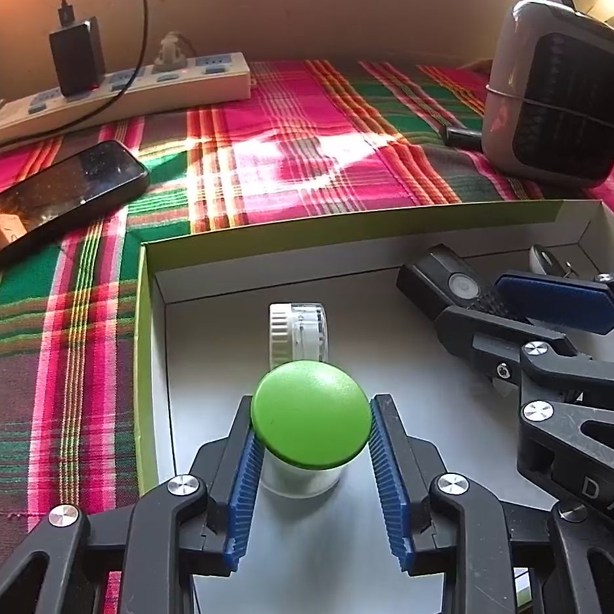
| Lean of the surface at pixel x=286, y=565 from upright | 89 degrees |
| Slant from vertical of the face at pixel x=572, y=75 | 7 degrees |
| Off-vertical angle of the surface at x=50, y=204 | 90 degrees |
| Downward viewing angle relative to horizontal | 51 degrees |
